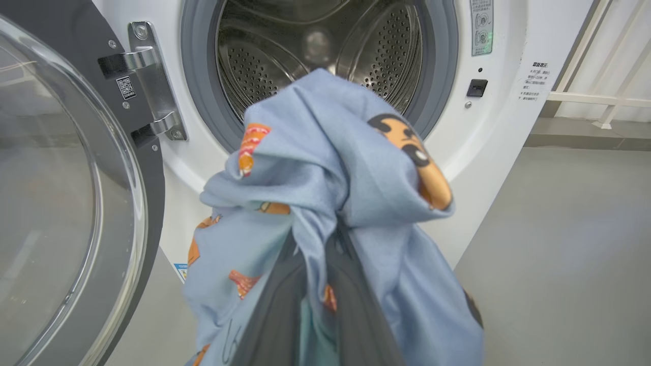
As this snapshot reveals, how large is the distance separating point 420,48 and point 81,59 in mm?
341

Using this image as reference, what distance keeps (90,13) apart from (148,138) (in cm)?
12.6

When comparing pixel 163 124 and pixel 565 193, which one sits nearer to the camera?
pixel 163 124

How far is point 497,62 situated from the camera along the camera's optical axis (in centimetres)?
29.3

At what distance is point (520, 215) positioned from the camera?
773 millimetres

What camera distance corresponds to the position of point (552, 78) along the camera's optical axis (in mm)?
289

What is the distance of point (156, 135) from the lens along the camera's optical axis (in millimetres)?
316

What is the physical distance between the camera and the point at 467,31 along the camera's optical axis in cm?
27.3

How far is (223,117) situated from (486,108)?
1.134ft

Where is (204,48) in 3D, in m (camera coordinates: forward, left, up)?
(0.270, 0.131, 0.144)

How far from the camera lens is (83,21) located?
0.619ft

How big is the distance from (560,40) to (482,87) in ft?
0.294

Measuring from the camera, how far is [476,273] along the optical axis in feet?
1.959

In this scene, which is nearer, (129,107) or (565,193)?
(129,107)

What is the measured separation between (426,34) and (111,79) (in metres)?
0.330

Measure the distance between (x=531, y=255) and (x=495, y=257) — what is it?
0.337 ft

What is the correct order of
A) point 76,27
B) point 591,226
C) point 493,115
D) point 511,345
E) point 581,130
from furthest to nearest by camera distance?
1. point 581,130
2. point 591,226
3. point 511,345
4. point 493,115
5. point 76,27

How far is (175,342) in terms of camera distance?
469mm

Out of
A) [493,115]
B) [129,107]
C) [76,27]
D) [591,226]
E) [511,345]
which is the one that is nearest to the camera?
[76,27]

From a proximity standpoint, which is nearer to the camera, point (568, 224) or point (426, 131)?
point (426, 131)

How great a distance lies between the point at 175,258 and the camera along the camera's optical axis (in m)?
0.448

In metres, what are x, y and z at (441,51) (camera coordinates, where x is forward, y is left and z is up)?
(0.283, -0.136, 0.148)

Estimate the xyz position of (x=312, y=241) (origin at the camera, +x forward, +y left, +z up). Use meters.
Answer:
(0.077, 0.004, -0.019)
